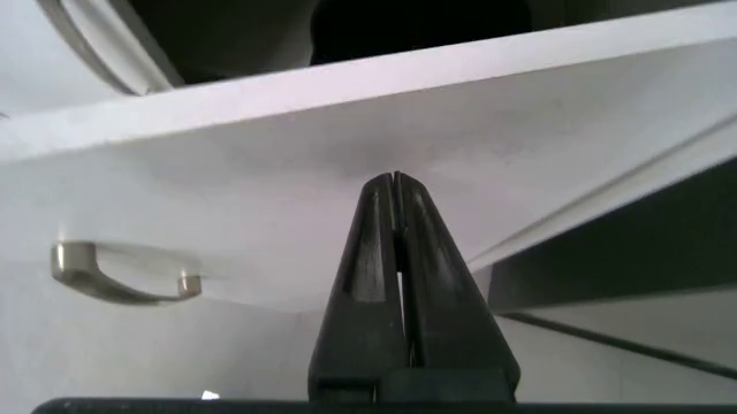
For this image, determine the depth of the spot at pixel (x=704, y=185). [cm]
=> 34.7cm
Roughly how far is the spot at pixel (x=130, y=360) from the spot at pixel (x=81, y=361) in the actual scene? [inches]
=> 4.9in
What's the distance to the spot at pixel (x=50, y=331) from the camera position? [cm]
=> 93.7cm
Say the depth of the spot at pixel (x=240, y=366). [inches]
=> 35.7in
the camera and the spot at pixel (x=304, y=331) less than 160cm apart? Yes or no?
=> Yes
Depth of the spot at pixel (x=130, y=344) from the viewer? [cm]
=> 92.3cm
